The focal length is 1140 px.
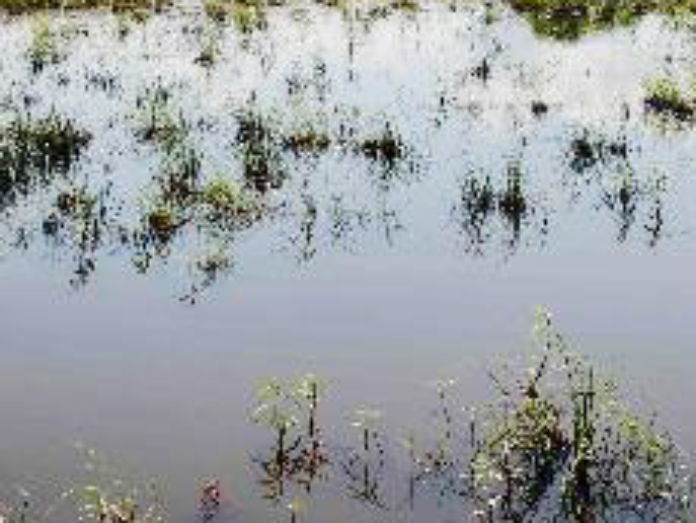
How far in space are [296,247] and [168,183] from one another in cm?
290

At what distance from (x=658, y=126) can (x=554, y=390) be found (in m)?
9.65

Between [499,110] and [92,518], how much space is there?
1307 cm

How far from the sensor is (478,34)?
27678 mm

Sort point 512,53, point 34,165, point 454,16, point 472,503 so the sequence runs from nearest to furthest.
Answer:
point 472,503
point 34,165
point 512,53
point 454,16

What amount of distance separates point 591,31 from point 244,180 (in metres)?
15.1

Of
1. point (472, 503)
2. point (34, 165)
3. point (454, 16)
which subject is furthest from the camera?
point (454, 16)

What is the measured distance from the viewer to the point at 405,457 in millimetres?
8363

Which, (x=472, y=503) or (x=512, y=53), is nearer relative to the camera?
(x=472, y=503)

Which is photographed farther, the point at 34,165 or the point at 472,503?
the point at 34,165

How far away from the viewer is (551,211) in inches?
546

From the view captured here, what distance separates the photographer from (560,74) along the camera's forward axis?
22393mm

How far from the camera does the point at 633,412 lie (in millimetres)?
8942

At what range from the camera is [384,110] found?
19.5 m

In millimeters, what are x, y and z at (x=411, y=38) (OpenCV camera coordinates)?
(1556, -5433, 27386)

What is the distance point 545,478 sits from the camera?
8044 millimetres

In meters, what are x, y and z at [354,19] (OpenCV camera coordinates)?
(0.17, -6.54, 30.48)

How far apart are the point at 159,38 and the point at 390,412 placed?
66.7ft

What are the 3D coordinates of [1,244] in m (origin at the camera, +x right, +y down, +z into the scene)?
(-3.90, -0.21, 13.03)

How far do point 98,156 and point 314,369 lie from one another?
794 cm

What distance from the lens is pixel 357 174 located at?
15.6m

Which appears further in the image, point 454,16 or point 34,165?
point 454,16

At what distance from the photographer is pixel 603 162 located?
15816mm
